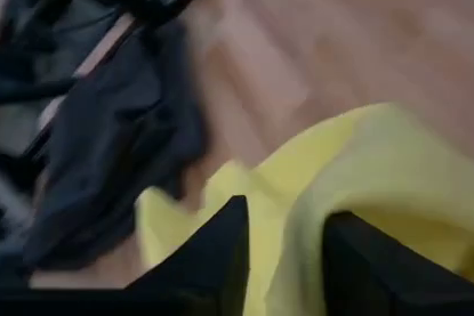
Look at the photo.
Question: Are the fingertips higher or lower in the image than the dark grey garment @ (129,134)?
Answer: lower

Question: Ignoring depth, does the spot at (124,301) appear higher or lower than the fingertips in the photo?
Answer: lower

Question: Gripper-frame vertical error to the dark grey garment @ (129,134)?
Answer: down 2.6 inches

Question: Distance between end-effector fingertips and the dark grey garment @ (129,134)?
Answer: 11.4 inches

